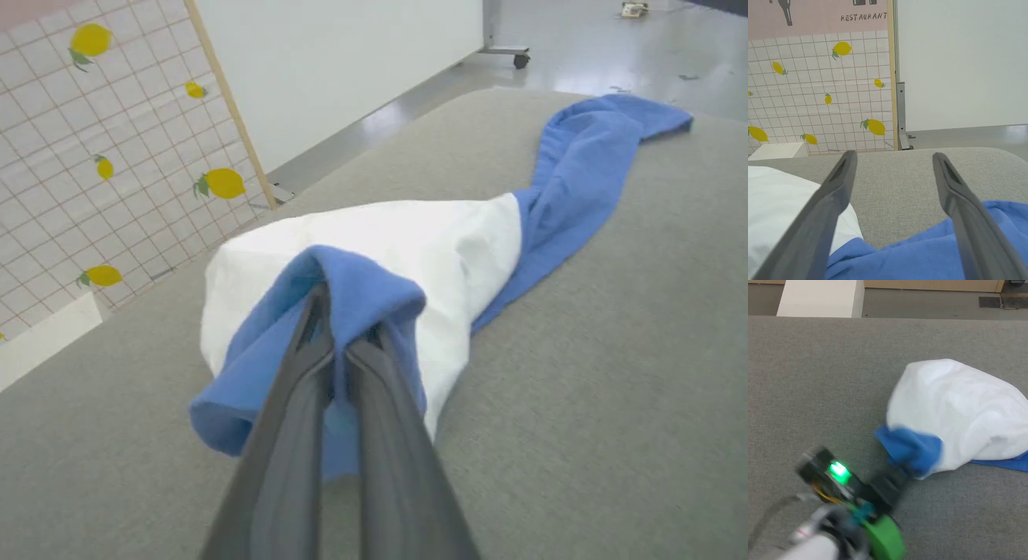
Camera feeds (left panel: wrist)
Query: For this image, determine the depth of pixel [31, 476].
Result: 9.5 in
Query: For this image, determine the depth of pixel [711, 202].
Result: 13.6 in
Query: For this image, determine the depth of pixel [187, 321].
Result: 12.9 in
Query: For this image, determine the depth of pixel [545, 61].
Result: 58.7 in
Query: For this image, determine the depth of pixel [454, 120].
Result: 21.0 in
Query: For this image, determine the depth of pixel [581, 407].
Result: 9.3 in
